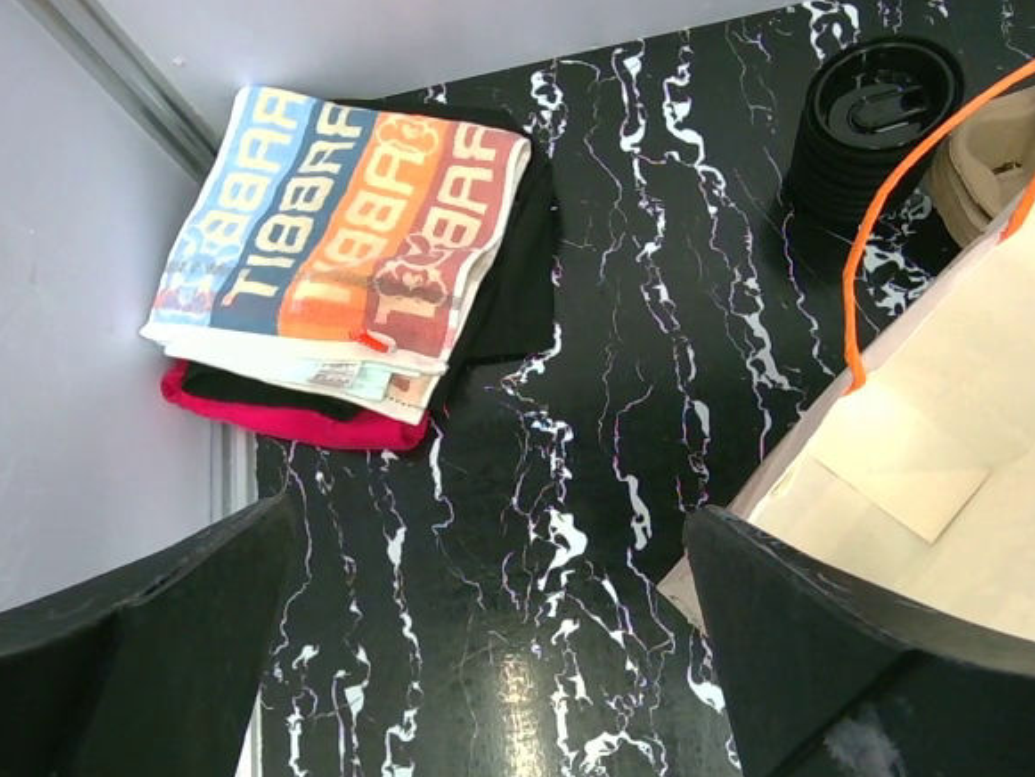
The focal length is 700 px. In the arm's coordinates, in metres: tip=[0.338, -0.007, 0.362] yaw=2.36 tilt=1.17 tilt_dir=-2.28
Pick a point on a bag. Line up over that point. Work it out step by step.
Bag: pixel (920, 482)
Spot straight below the gripper: (580, 605)
Error right in the picture ≈ 0.224 m
Error up in the picture ≈ 0.076 m
Picture right, in the arm's axes = (cos(yaw), sin(yaw)) = (cos(2.36), sin(2.36)) = (-0.710, 0.704)
Picture up, in the arm's axes = (-sin(yaw), cos(yaw)) = (-0.704, -0.710)
Move = error right × picture right + error up × picture up = 0.224 × (-0.710, 0.704) + 0.076 × (-0.704, -0.710) = (-0.213, 0.104) m
Goal = tip + move = (0.338, -0.007) + (-0.213, 0.104) = (0.125, 0.097) m
Distance to move = √((-0.213)² + 0.104²) = 0.237 m
Already lined up (within 0.02 m)? 0.237 ≥ 0.02, so no
